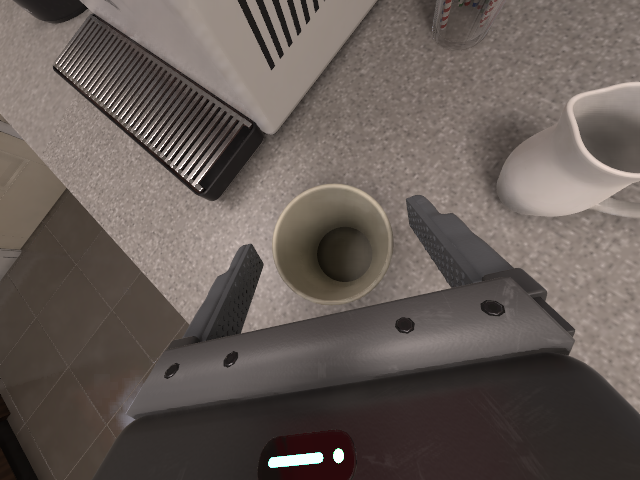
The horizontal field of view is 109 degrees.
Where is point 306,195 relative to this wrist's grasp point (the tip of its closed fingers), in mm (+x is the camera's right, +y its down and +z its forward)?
(-15, -26, 2)

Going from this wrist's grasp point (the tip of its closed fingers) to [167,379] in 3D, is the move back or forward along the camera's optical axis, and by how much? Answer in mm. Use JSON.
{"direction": "back", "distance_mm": 86}

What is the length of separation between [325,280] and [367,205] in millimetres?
86

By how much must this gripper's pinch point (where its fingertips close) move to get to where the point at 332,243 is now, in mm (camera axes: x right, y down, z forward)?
(7, 8, 82)

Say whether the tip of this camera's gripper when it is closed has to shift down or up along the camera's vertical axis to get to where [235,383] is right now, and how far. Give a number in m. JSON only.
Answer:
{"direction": "down", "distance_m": 0.042}

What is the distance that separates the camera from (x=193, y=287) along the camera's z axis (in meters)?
0.30

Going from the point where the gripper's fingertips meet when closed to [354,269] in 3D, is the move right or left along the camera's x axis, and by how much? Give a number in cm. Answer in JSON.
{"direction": "right", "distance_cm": 2.9}

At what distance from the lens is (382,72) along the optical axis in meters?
0.29

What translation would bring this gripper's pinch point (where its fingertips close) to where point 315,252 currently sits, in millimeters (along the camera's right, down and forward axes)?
(-10, 17, 79)

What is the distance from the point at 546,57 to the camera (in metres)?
0.25

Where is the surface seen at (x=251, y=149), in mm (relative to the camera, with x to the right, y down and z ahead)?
(-84, -111, 282)

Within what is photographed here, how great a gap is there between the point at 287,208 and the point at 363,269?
108mm

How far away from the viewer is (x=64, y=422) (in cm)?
137.9

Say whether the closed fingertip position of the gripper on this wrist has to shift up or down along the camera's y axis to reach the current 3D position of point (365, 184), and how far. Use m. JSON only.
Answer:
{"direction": "up", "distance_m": 0.061}

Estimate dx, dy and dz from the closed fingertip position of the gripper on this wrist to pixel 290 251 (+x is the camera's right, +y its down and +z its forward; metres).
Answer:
(-0.028, 0.013, 0.021)

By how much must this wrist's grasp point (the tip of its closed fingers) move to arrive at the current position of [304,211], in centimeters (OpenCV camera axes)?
(-1.7, -1.8, 1.9)

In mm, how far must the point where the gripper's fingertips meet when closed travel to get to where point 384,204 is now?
133

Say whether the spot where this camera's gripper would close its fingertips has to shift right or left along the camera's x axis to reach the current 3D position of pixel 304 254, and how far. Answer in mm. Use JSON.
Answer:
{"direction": "left", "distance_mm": 19}

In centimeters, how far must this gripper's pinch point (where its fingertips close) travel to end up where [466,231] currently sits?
8.0

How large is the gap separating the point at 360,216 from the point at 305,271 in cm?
6.4
